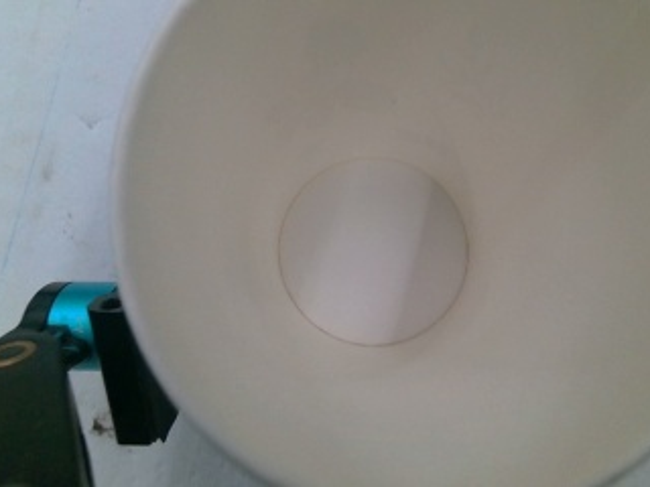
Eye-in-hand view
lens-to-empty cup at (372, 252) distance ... 5.1 in
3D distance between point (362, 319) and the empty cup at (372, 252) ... 0.8 in
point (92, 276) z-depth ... 5.2 in
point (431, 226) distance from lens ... 5.1 in
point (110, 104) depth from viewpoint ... 5.4 in
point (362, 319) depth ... 5.0 in
